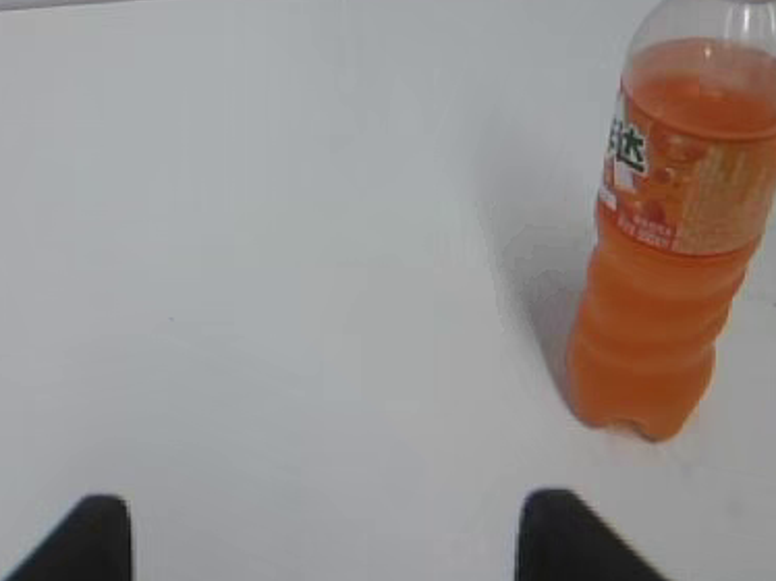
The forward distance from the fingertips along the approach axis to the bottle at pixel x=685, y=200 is 235 millimetres.
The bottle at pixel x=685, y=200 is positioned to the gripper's right.
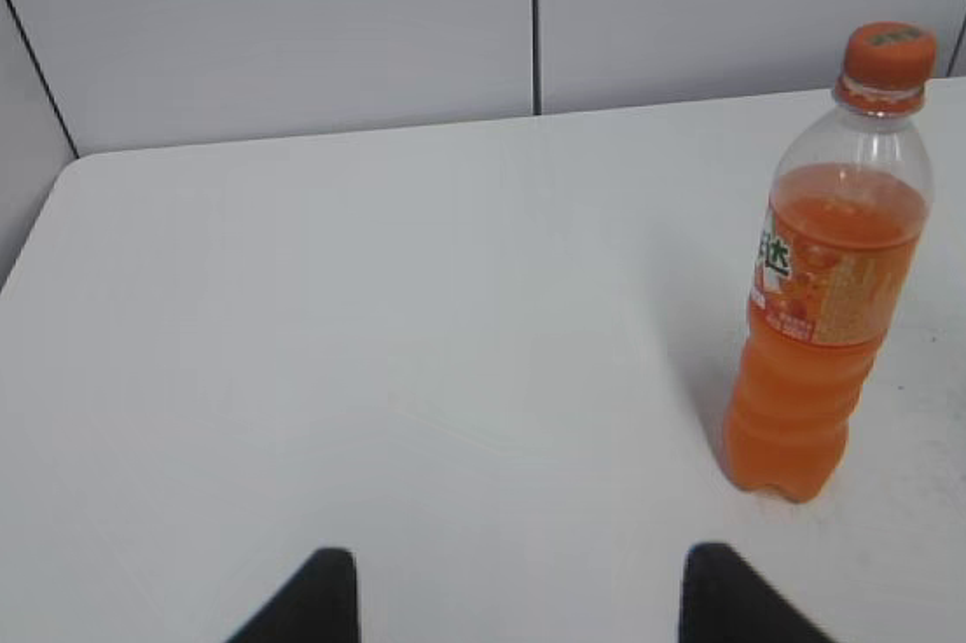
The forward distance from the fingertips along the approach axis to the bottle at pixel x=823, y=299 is 234 millimetres.
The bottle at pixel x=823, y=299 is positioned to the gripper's right.
